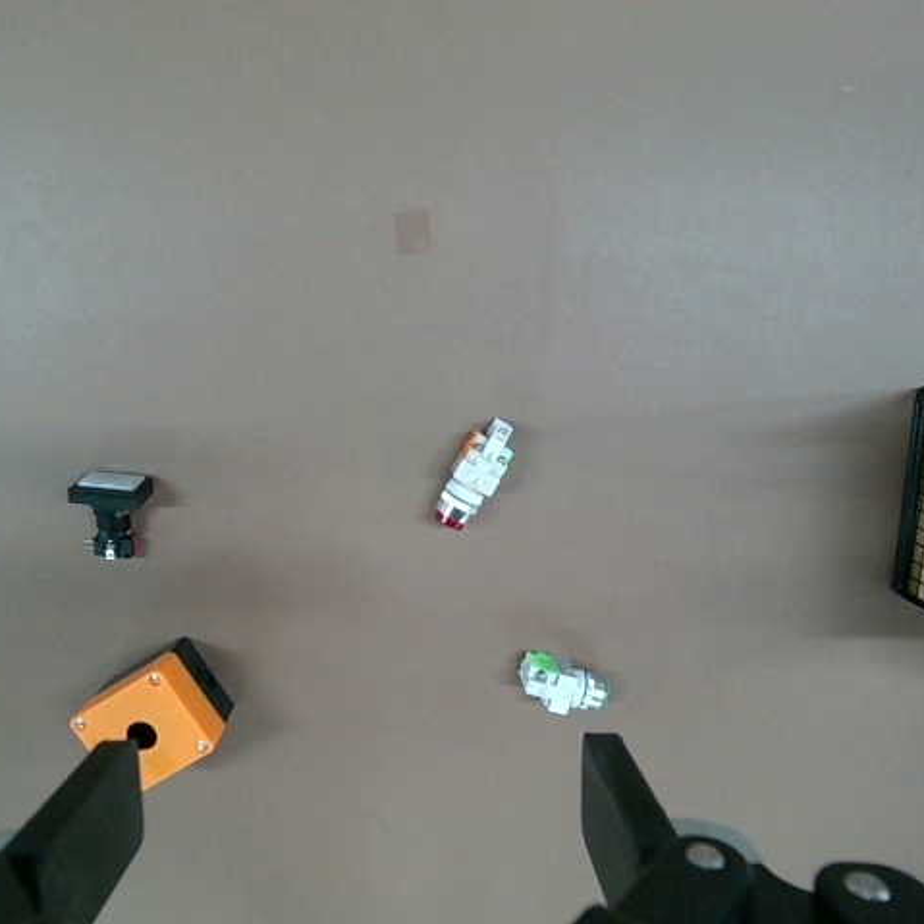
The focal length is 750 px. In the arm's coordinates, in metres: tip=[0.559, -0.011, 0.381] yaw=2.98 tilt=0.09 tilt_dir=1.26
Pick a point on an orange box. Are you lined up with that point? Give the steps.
Orange box: pixel (168, 705)
Where the gripper would land: (406, 460)
Offset right in the picture: about -0.165 m
Offset up in the picture: about -0.157 m
Picture right, in the arm's axes = (cos(yaw), sin(yaw)) = (cos(2.98), sin(2.98)) = (-0.987, 0.161)
Picture up, in the arm's axes = (-sin(yaw), cos(yaw)) = (-0.161, -0.987)
Move = offset right * picture right + offset up * picture up = -0.165 * (-0.987, 0.161) + (-0.157) * (-0.161, -0.987) = (0.188, 0.128) m
Goal = tip + move = (0.559, -0.011) + (0.188, 0.128) = (0.747, 0.117) m
Distance to move = sqrt(0.188^2 + 0.128^2) = 0.227 m
Lined up (within 0.02 m)? 0.227 >= 0.02, so no
